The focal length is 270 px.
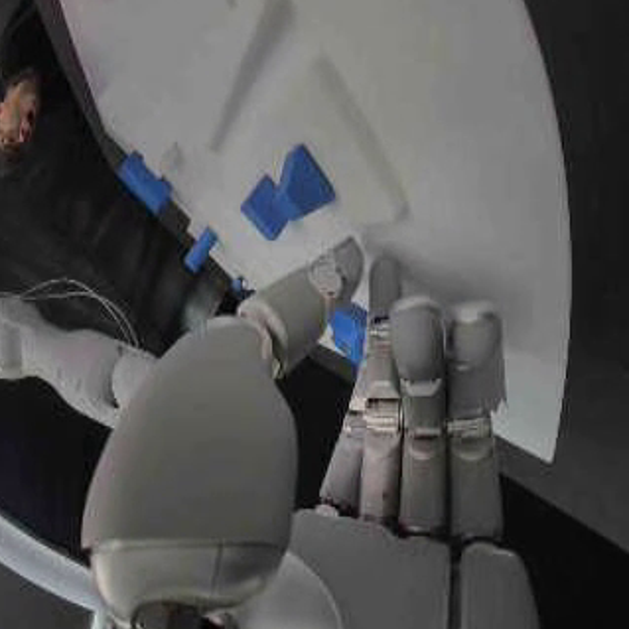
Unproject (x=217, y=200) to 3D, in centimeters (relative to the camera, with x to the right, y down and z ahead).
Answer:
(-8.0, -7.8, 20.8)

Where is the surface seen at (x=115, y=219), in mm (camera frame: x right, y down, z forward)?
(-873, -366, 958)

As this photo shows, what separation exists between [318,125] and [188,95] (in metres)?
0.079

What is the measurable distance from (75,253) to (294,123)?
129.7 centimetres

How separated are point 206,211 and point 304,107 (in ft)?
0.671

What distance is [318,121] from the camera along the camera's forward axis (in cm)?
8.0

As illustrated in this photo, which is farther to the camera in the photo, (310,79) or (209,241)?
(209,241)

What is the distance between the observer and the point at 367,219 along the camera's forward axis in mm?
100

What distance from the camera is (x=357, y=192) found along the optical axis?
0.308ft

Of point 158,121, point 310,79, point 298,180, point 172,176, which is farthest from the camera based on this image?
point 172,176

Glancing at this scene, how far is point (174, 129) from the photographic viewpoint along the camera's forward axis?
5.88 inches

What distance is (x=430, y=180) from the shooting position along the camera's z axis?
7.7 centimetres

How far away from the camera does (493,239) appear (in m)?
0.074

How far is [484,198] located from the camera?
6.8 centimetres

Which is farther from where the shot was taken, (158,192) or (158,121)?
(158,192)

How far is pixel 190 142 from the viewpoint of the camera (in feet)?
0.525

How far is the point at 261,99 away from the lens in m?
0.097

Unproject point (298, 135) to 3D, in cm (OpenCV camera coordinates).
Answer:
(-0.6, -5.3, 9.0)

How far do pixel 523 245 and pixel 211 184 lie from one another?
0.203m

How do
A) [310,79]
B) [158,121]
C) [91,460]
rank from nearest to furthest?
[310,79]
[158,121]
[91,460]

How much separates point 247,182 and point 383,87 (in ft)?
0.325

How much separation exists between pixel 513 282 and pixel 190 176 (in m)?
0.241

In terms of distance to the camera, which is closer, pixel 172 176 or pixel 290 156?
pixel 290 156
